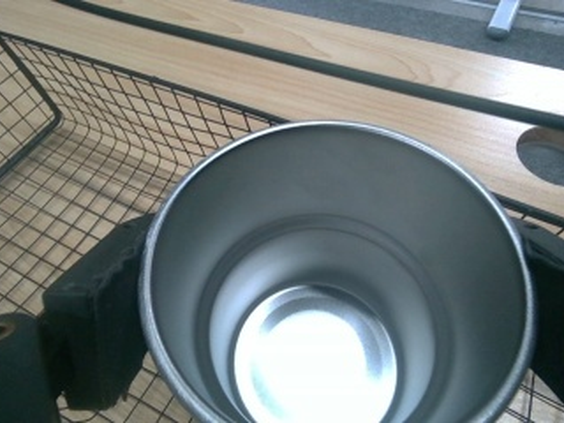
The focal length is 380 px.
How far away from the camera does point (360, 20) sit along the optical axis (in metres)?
1.50

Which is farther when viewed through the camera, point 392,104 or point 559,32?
point 559,32

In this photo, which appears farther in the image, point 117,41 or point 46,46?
point 117,41

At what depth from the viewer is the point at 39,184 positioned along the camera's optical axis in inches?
10.08

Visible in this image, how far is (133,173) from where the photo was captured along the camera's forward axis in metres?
0.25

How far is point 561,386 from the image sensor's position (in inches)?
2.71

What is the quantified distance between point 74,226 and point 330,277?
18.4cm

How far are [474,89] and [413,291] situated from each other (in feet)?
0.75

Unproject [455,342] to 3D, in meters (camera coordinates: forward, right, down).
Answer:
(0.089, 0.041, 0.031)

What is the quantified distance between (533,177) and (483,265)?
18.0 centimetres

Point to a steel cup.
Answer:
(332, 282)

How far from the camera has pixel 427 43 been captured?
0.31 meters

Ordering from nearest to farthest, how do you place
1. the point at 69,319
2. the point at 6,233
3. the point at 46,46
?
1. the point at 69,319
2. the point at 46,46
3. the point at 6,233

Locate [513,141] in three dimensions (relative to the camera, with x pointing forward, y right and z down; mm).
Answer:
(241, 149, -45)

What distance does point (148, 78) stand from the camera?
0.599 ft

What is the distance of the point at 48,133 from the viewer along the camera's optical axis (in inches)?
11.00

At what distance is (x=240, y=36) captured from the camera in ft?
1.10

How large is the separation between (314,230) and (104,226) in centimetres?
17.1
